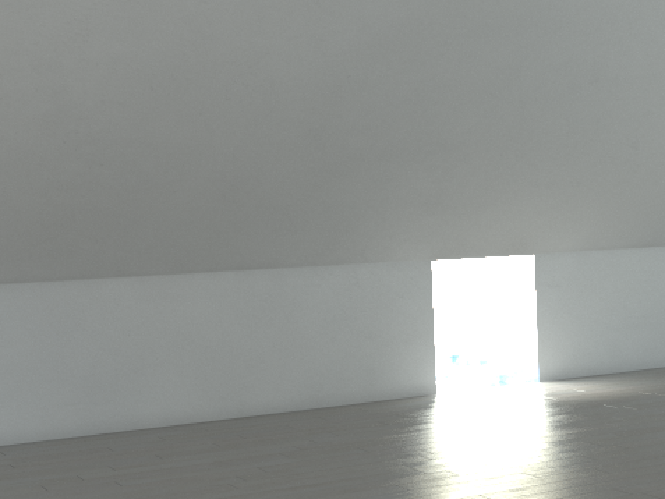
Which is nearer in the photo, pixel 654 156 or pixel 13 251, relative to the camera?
pixel 13 251

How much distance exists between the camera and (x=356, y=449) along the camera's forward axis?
6.51 meters

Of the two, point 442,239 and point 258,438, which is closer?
point 258,438

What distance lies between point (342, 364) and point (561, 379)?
5.73 ft

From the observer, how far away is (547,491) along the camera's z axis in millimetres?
5341

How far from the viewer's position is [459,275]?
2180cm

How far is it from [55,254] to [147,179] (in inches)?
29.9

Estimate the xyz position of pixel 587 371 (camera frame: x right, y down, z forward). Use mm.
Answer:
(1849, 883, 8915)

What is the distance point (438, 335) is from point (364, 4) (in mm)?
16105

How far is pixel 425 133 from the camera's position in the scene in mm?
7096

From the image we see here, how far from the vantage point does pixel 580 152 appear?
7771 millimetres

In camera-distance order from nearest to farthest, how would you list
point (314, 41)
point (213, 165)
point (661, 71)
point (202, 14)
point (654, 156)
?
1. point (202, 14)
2. point (314, 41)
3. point (213, 165)
4. point (661, 71)
5. point (654, 156)

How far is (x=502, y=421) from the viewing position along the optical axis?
7153 millimetres

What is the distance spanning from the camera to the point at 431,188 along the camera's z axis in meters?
7.60

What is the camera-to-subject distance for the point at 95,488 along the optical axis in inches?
230

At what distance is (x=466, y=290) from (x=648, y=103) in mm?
14374

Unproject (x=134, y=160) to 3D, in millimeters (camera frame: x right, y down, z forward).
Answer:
(-1035, -466, 6527)

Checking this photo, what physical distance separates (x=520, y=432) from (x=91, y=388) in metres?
2.50

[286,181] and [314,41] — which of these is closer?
[314,41]

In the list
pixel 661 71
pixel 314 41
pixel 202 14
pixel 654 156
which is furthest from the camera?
pixel 654 156

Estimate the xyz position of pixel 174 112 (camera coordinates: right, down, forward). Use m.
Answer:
(-0.80, -0.70, 6.30)

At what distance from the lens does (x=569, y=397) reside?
7931 mm

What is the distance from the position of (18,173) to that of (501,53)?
262cm
